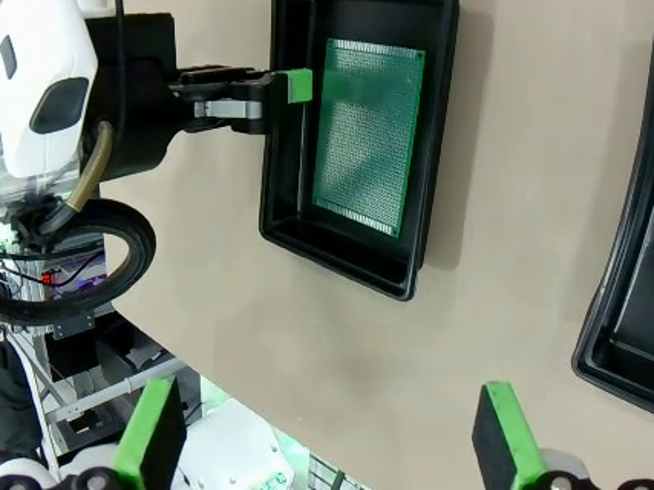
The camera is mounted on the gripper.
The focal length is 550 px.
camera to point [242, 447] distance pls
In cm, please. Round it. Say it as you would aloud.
seventy-two centimetres

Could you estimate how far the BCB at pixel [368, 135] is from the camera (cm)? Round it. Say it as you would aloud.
thirty-five centimetres

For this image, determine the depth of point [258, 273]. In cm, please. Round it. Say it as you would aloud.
forty-six centimetres

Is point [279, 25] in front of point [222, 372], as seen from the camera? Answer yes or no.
yes

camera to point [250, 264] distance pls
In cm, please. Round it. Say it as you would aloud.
forty-seven centimetres

